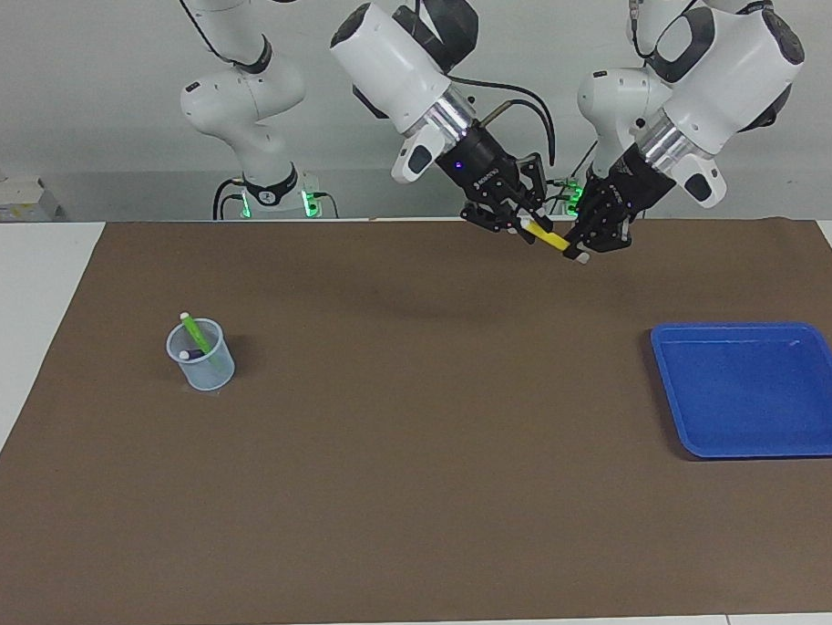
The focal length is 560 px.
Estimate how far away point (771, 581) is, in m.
0.82
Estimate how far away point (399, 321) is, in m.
1.08
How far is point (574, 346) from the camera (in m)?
1.06
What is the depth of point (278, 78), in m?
1.11
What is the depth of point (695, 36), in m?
0.62
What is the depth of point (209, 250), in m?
1.18
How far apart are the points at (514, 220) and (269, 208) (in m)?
0.77
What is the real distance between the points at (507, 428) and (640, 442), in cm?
22.5
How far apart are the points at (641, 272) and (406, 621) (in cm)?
79.4
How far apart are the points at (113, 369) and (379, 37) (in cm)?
76.4
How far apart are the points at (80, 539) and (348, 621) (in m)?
0.43
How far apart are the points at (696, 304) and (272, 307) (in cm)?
83.9
